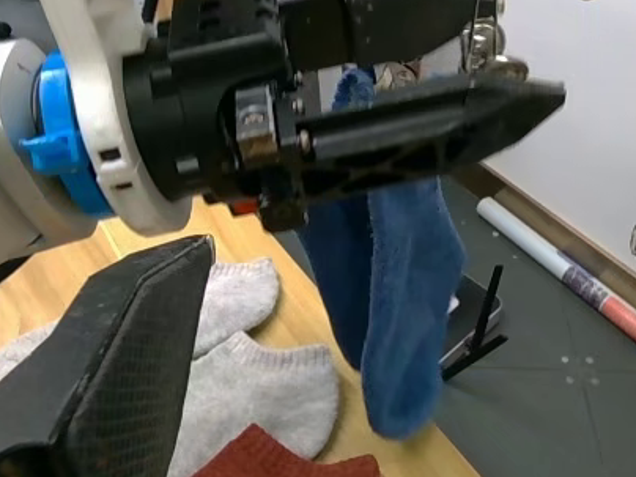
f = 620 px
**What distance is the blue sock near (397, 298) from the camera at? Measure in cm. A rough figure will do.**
25 cm

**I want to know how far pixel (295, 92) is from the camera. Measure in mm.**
160 mm

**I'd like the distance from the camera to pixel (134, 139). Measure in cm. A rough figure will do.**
16 cm

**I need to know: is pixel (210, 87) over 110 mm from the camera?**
yes

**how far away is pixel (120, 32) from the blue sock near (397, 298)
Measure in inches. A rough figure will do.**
6 in

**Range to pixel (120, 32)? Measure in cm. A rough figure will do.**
15 cm

